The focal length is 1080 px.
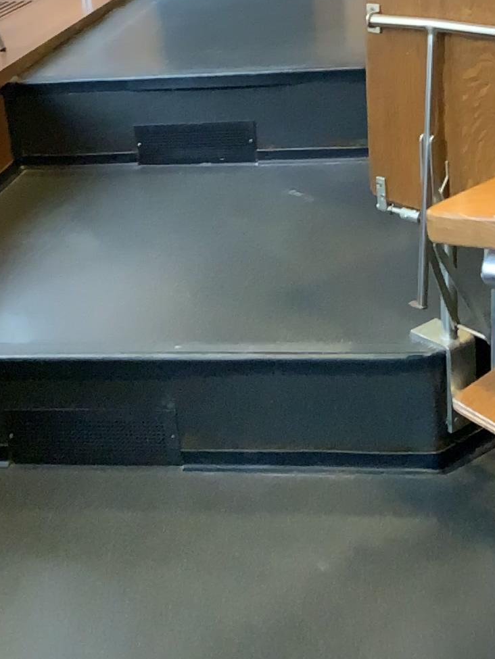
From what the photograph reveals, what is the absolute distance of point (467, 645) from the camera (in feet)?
4.72

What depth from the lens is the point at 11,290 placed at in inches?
81.2

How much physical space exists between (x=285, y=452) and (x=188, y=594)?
0.34 m

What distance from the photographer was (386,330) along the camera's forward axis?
1.79m

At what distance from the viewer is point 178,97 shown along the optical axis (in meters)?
2.63

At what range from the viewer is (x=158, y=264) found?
2.11 meters

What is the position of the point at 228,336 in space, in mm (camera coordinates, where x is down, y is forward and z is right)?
(10, 1821, -31)

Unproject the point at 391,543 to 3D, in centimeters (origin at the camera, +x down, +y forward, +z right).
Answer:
(31, 164, 21)

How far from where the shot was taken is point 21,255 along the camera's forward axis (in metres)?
2.22

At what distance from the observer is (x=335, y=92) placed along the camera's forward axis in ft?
8.43

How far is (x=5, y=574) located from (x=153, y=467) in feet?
1.06

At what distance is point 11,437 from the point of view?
6.34ft

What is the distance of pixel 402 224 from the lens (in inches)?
78.7

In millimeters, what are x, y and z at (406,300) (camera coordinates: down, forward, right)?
(-50, 1839, 270)
